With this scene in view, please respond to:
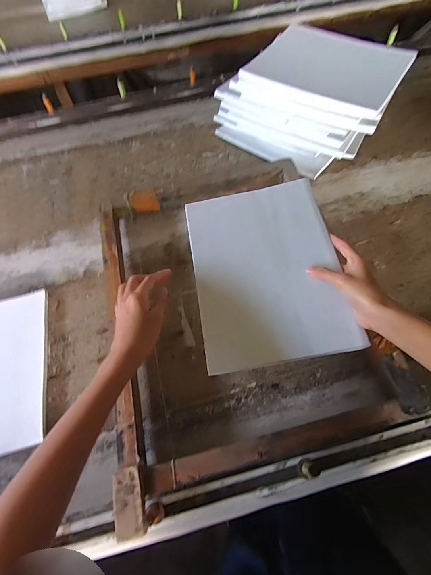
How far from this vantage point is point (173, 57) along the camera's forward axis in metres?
1.05

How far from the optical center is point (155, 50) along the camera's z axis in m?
1.02

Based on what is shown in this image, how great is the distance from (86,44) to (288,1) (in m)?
0.70

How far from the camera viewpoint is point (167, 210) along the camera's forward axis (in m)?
0.61

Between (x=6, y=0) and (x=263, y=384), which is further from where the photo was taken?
(x=6, y=0)

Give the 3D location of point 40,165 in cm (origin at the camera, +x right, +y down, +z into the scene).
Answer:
(-42.6, -29.8, 71.5)

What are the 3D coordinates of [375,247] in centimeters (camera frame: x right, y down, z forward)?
(30.2, -7.5, 55.6)

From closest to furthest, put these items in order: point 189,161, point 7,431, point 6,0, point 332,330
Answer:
point 332,330, point 7,431, point 189,161, point 6,0

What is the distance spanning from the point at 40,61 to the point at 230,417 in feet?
3.96

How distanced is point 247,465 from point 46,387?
1.061ft

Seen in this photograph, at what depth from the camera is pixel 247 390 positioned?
44.5cm

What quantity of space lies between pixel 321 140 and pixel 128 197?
1.308ft

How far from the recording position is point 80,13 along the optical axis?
3.669 ft

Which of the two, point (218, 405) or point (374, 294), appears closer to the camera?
point (374, 294)

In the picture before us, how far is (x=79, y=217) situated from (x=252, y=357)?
48.1cm

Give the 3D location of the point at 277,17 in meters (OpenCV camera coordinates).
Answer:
(0.216, -0.947, 1.027)

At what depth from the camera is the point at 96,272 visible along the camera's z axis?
558 millimetres

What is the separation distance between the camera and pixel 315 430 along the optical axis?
1.234 ft

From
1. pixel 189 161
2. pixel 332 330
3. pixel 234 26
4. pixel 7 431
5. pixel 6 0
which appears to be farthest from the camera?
pixel 6 0

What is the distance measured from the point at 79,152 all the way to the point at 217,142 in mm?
347

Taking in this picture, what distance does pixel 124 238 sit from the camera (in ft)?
1.92

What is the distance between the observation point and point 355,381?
1.453 feet

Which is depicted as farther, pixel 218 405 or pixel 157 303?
pixel 218 405
